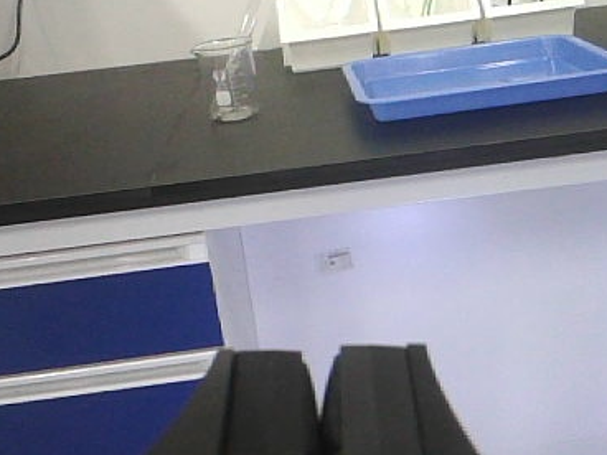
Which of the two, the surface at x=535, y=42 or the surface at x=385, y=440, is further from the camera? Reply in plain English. The surface at x=535, y=42, by depth.
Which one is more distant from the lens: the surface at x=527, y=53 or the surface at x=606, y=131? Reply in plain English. The more distant is the surface at x=527, y=53.
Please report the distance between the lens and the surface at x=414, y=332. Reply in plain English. 52.8 inches from the camera.
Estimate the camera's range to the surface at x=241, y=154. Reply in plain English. It's about 35.8 inches away.
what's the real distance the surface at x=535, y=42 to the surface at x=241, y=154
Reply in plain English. approx 19.5 inches
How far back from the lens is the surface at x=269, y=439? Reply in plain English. It's 3.7 inches away.
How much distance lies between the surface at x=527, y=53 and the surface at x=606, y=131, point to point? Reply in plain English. It's about 13.6 inches.
